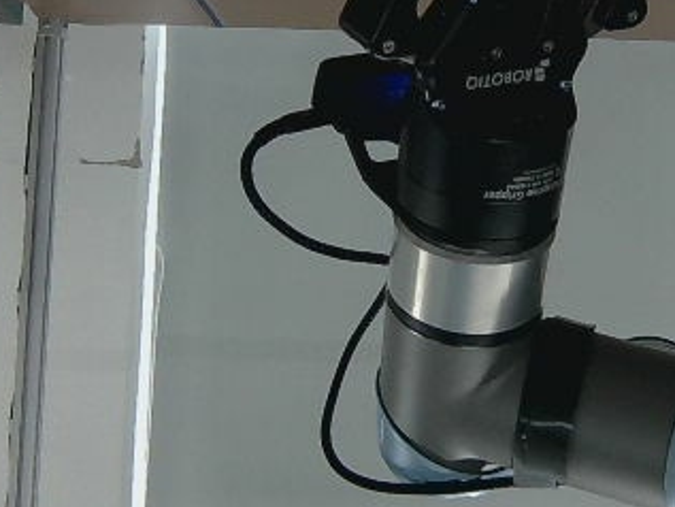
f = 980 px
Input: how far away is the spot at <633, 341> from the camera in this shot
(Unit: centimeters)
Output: 48.3
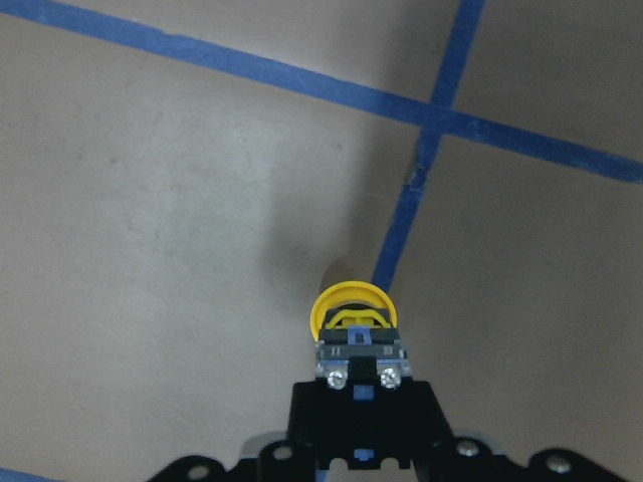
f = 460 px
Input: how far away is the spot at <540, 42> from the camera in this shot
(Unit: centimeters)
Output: 20.1
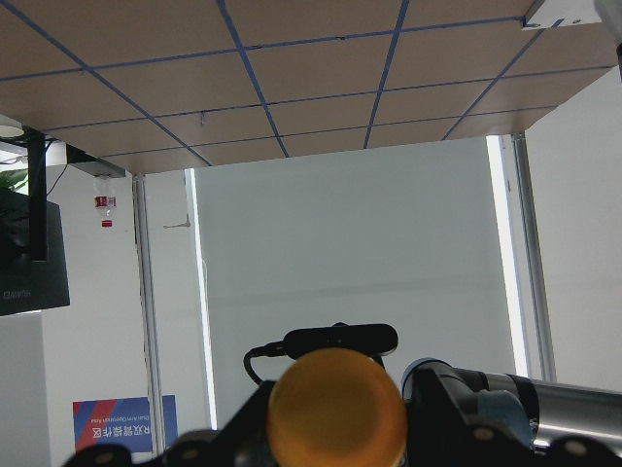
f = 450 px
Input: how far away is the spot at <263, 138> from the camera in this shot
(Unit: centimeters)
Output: 117.5
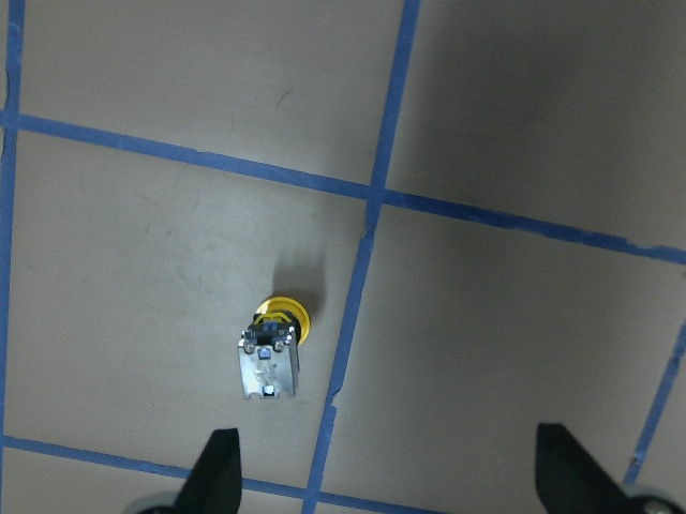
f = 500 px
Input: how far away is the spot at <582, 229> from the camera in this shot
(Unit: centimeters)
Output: 33.0
